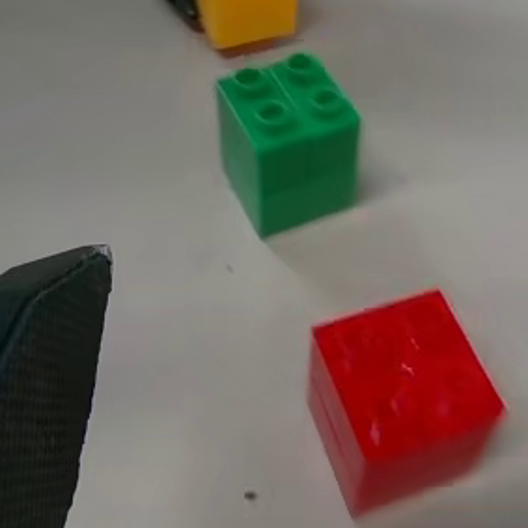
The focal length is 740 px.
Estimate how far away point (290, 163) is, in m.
0.189
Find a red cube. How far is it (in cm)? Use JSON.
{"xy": [402, 394], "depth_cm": 14.2}
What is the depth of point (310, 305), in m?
0.197
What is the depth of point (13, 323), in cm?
7.1
